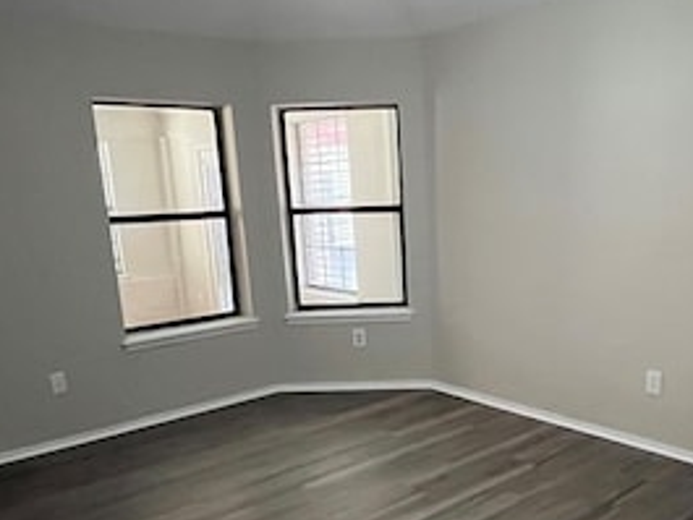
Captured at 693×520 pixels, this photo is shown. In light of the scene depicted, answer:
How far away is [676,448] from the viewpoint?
10.9ft

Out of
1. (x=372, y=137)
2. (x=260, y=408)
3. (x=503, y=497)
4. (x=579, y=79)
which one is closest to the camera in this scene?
(x=503, y=497)

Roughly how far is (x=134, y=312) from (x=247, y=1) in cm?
473

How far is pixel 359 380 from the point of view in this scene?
4964 millimetres

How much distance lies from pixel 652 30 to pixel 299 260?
2762 millimetres

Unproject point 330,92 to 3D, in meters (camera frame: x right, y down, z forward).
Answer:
(-0.04, -1.05, 4.70)

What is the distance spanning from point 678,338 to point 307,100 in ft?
9.13

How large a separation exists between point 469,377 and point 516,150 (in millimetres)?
1555

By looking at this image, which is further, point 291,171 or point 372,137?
point 372,137

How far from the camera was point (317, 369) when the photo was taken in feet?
16.4

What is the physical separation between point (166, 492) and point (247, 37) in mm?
2832

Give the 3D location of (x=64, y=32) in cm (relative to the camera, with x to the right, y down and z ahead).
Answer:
(-145, -118, 417)

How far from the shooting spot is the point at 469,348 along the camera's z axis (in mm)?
4554

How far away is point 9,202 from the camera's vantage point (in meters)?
4.04

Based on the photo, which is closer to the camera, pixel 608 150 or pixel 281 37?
pixel 608 150

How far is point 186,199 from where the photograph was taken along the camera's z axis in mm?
7934

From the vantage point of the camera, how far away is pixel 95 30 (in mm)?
4251

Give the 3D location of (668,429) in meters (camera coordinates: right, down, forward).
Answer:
(1.72, 0.91, 3.36)

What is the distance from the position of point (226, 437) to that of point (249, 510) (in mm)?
1054

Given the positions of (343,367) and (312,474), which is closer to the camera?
(312,474)

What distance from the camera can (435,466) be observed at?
3.46 m

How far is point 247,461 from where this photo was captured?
377cm

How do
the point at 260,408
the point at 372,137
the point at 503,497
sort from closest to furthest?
the point at 503,497
the point at 260,408
the point at 372,137
